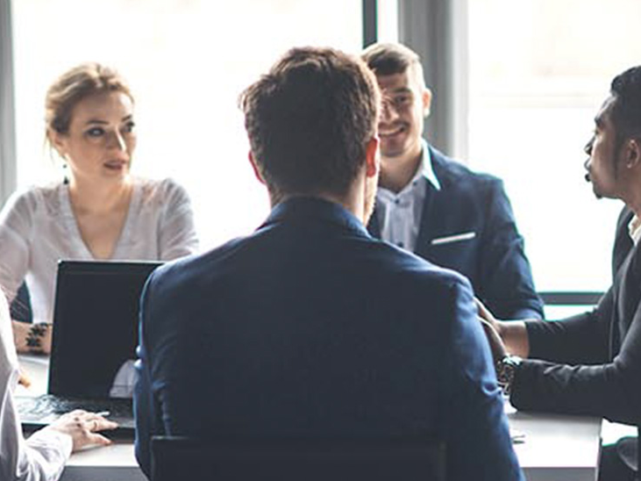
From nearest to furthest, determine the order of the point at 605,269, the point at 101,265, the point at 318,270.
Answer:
the point at 318,270 < the point at 101,265 < the point at 605,269

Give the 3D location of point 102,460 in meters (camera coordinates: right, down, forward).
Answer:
(-0.30, 0.31, 2.29)

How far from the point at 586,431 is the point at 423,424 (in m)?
0.71

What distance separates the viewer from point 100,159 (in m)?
3.44

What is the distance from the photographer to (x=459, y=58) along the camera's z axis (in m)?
4.29

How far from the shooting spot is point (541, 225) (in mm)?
4298

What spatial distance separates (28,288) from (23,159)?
107cm

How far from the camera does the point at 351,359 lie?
1.76 m

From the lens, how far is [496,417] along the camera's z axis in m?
1.80

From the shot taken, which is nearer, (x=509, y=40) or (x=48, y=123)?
(x=48, y=123)

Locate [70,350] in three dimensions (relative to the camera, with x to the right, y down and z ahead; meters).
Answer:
(-0.40, 0.18, 2.61)

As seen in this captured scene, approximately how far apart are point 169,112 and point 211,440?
8.80 ft

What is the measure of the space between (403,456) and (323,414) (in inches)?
3.9

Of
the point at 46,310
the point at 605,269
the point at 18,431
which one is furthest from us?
the point at 605,269

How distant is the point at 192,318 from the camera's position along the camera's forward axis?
178 centimetres

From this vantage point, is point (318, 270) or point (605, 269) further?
point (605, 269)

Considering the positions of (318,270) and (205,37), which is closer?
(318,270)

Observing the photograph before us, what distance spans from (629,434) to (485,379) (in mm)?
723

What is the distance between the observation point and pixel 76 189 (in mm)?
3497

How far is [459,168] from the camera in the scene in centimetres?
339

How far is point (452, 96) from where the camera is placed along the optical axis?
428 centimetres

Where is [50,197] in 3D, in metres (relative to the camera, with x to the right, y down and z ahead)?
(-0.58, -0.09, 3.49)

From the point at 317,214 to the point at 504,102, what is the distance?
102 inches
